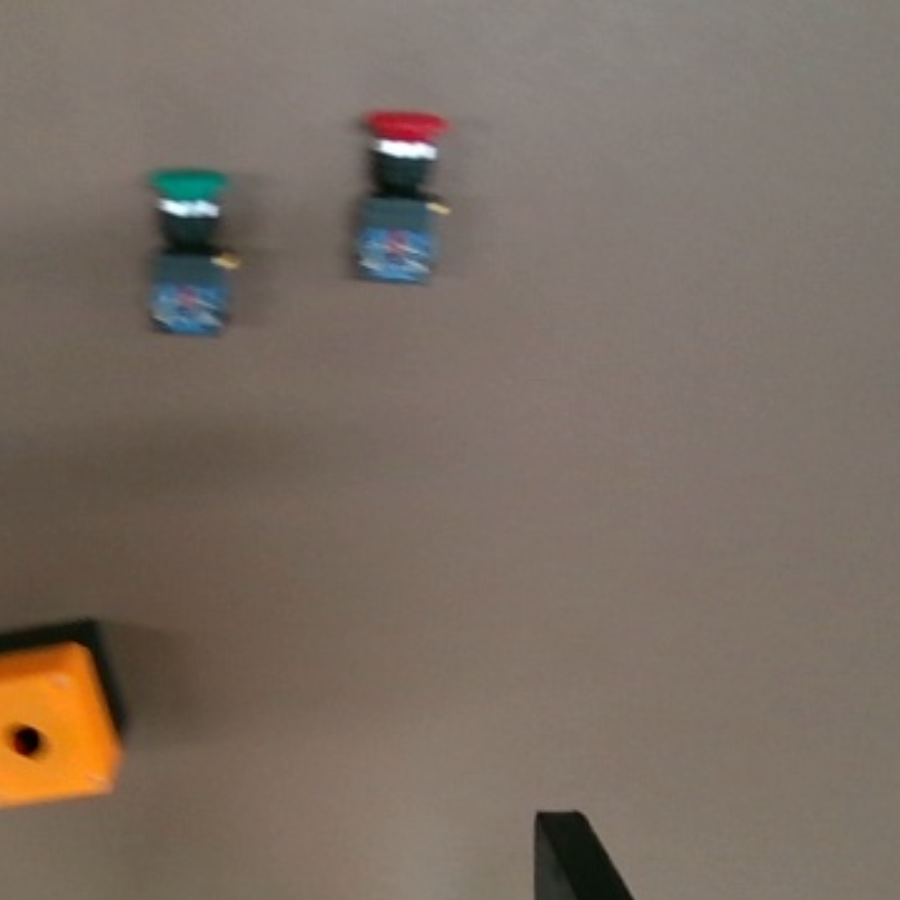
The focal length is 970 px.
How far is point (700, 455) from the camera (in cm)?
53.0
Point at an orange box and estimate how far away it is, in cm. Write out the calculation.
Pixel: (33, 700)
Endpoints: (20, 633), (48, 798)
Size in pixels = √((48 - 20)² + (798 - 633)²) = 167 px
True size ≈ 9.8 cm
Distance = focal length × true size / size in pixels = 970 × 9.8 / 167 = 56.9 cm
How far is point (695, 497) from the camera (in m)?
0.54
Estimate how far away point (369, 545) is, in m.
0.56
